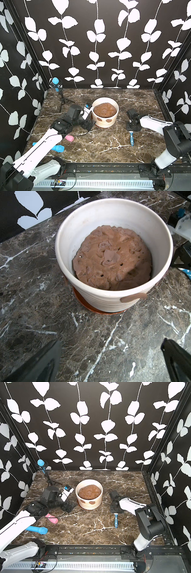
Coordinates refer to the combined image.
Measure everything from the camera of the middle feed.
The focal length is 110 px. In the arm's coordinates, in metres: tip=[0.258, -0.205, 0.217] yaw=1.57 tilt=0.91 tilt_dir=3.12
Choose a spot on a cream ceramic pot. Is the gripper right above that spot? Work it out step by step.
Cream ceramic pot: at (109, 300)
Where the gripper would land: (110, 340)
Gap right in the image: about -0.002 m
Gap up in the image: about 0.051 m
Image right, in the arm's axes = (cos(yaw), sin(yaw)) = (cos(1.57), sin(1.57)) = (0.001, 1.000)
Image up, in the arm's axes = (-sin(yaw), cos(yaw)) = (-1.000, 0.001)
Move = gap right * image right + gap up * image up = -0.002 * (0.001, 1.000) + 0.051 * (-1.000, 0.001) = (-0.051, -0.002) m
Target = tip + move = (0.258, -0.205) + (-0.051, -0.002) = (0.207, -0.207) m
Distance to move = sqrt((-0.051)^2 + (-0.002)^2) = 0.051 m
Lined up (within 0.02 m)? 0.051 >= 0.02, so no
